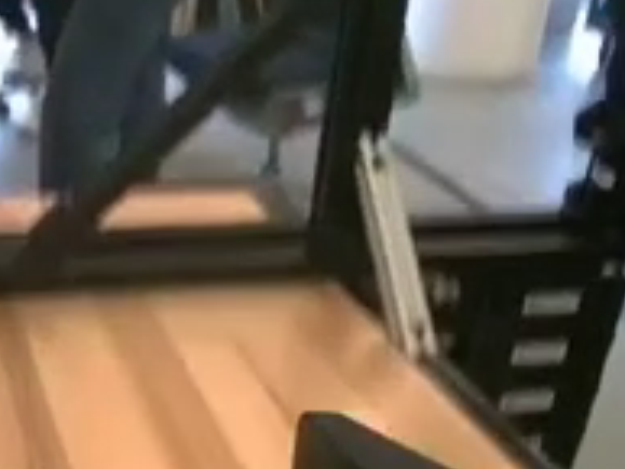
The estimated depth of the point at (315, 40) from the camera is 27.6 inches.
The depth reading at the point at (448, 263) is 31.9 inches.
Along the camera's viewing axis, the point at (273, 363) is 25.8 inches out.
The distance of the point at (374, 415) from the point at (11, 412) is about 8.0 inches.
